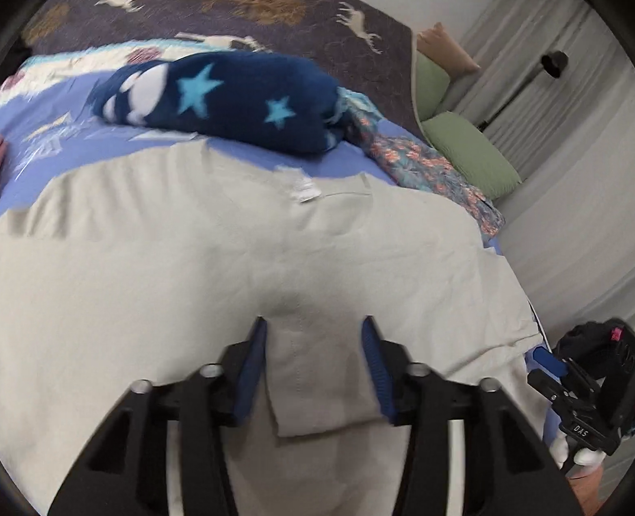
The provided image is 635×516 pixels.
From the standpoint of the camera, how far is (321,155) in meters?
0.256

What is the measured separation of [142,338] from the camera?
86mm

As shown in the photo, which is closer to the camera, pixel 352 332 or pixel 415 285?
pixel 352 332

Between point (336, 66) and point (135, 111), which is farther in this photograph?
point (336, 66)

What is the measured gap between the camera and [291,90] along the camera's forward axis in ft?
0.566

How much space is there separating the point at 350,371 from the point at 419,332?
0.066m

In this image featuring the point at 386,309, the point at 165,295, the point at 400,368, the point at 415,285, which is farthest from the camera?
the point at 415,285

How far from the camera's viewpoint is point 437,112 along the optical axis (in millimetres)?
1162

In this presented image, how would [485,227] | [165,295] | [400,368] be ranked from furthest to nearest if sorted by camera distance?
[485,227], [165,295], [400,368]

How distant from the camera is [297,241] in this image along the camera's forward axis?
0.156 meters

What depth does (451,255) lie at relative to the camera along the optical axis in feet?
0.741

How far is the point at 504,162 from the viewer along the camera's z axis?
0.832 m

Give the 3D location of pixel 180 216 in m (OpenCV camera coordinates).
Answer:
(-0.079, -0.024, 0.128)

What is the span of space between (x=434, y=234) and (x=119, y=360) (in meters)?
0.269

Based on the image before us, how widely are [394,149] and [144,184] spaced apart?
0.906ft

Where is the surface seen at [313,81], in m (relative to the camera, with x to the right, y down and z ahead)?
(-0.003, -0.151, 0.175)

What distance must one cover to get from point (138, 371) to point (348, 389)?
0.335 feet

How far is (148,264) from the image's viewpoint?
0.344ft

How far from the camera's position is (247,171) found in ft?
0.570

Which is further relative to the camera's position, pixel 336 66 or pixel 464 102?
pixel 464 102

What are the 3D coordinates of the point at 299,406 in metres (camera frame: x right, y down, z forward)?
(-0.008, 0.069, 0.102)

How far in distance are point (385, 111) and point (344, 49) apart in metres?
0.306

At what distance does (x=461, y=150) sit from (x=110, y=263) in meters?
1.237
